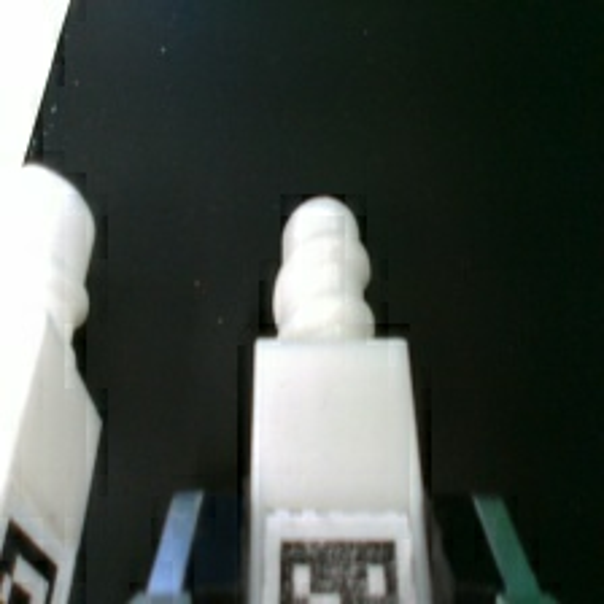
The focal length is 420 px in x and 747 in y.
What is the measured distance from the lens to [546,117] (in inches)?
5.58

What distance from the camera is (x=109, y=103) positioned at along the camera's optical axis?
0.136 m

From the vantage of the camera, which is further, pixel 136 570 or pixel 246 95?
pixel 246 95

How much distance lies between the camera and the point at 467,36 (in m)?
0.154

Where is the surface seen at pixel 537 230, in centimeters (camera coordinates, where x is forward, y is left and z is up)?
(12.6, -6.8, 1.1)

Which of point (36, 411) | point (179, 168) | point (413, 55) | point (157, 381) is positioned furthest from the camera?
point (413, 55)

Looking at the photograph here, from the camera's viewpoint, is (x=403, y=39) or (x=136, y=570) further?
(x=403, y=39)

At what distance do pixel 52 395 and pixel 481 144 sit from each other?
124 mm

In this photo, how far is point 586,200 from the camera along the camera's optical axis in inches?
5.13

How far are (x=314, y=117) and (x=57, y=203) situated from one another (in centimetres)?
7.5

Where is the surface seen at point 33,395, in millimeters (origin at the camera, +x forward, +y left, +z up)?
(74, 47, -10)

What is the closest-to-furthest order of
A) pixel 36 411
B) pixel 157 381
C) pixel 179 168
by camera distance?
1. pixel 36 411
2. pixel 157 381
3. pixel 179 168

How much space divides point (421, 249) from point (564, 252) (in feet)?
0.137

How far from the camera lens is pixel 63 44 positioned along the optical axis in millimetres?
145

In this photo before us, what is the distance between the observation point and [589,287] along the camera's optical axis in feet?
0.395

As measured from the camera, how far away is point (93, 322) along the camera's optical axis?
11.1 cm

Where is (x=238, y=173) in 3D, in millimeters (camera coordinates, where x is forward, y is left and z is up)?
(129, 20, 21)

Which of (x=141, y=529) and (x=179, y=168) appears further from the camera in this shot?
(x=179, y=168)

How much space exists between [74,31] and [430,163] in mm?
123

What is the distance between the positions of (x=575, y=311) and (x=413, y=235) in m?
0.045

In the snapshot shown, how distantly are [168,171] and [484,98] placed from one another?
10.4 cm

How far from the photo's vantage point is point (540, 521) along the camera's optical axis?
9.9 cm

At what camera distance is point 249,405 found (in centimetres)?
10.5
